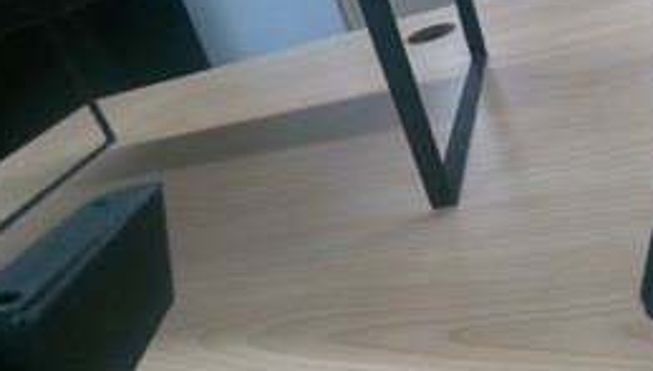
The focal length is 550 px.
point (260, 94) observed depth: 0.54 meters.
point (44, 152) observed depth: 0.64 meters.
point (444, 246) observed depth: 0.23 meters.
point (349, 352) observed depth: 0.20 meters.
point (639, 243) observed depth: 0.19 meters.
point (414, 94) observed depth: 0.22 meters.
